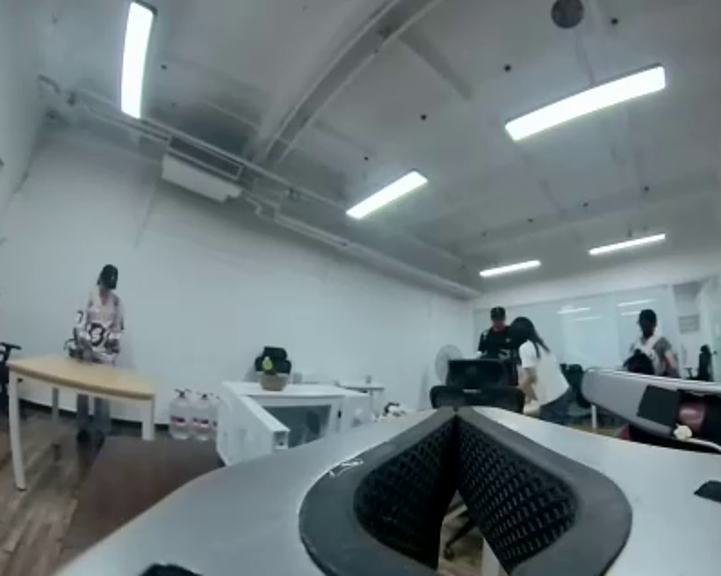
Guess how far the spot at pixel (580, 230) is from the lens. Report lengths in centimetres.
450.7 cm.

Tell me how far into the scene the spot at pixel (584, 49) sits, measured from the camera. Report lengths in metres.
1.437 m.

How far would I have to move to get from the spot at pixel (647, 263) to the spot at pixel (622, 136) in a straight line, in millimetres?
3122 mm.

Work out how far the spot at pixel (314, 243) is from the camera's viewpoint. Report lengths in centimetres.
474.8 cm.

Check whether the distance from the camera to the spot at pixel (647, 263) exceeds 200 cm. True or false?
True.

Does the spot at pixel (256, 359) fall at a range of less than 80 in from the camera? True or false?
False.

